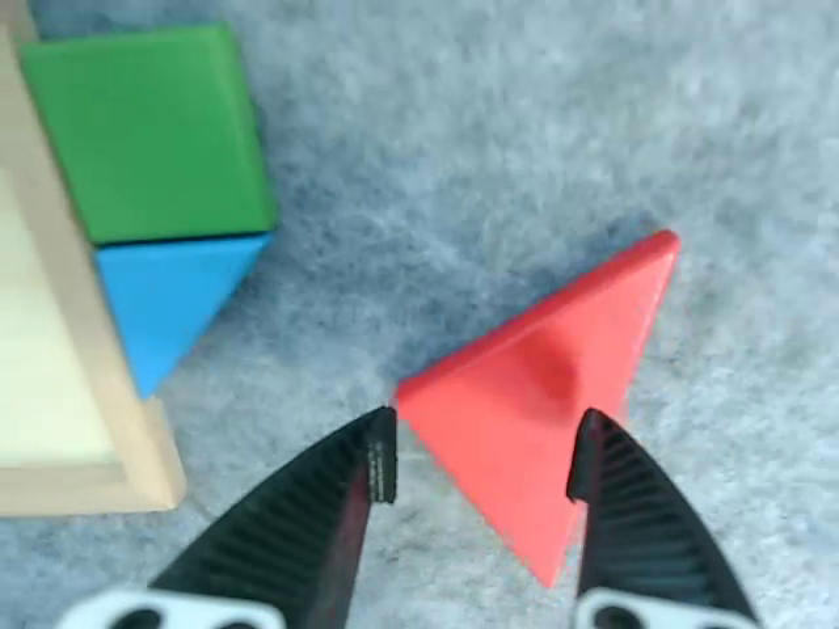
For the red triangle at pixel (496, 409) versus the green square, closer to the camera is the green square.
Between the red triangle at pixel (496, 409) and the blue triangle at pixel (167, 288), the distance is 3 in.
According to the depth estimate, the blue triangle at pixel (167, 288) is 5 in from the camera.
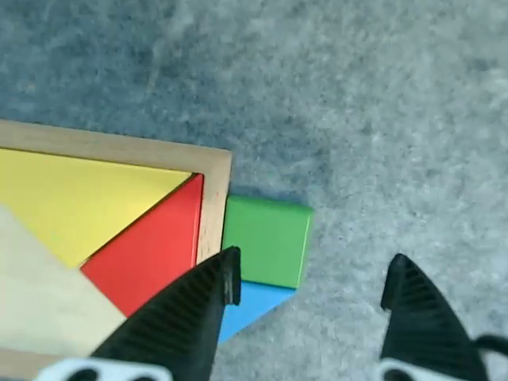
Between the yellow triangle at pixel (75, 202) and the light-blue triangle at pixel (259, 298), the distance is 3 in.
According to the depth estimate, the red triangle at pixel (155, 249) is 6 in from the camera.
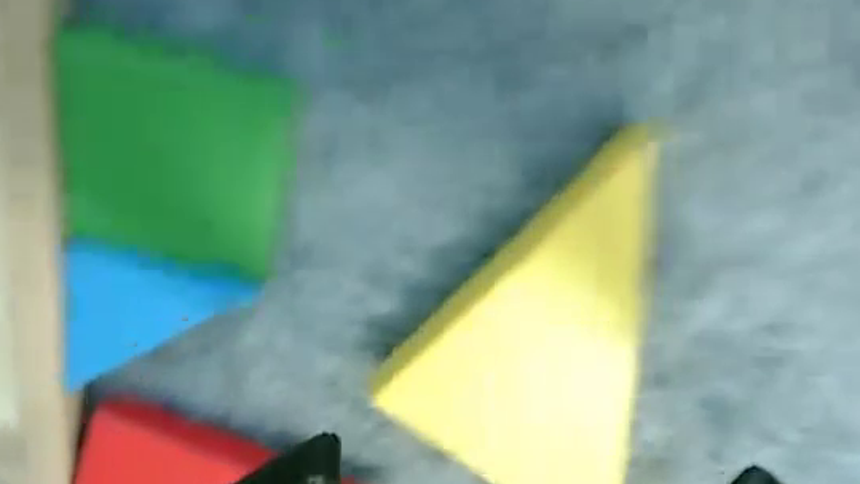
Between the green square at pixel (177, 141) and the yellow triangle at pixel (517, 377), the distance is 3 in.
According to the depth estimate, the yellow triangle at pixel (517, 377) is 5 in from the camera.
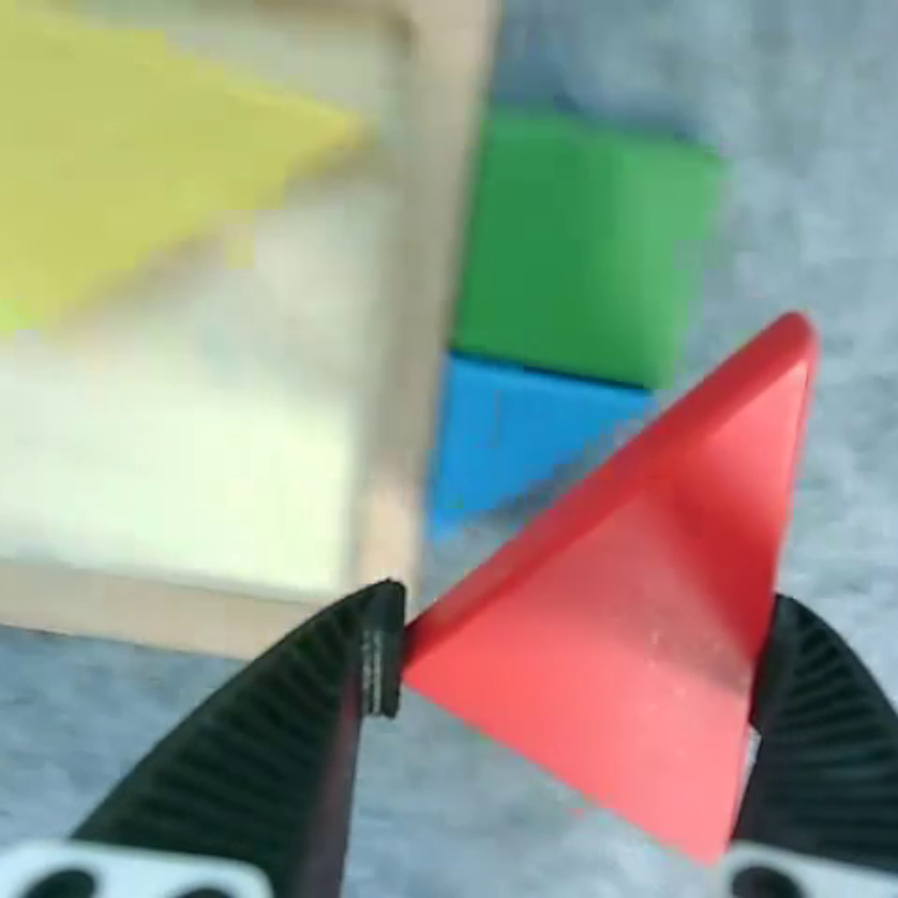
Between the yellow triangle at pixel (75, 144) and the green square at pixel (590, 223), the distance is 3 in.
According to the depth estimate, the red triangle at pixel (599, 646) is 4 in from the camera.
